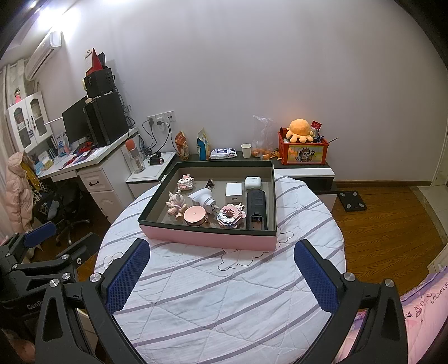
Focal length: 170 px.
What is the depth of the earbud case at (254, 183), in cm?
44.0
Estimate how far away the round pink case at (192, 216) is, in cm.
31.9
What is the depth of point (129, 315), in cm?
21.9
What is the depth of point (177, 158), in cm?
137.4
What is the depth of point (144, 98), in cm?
112.9
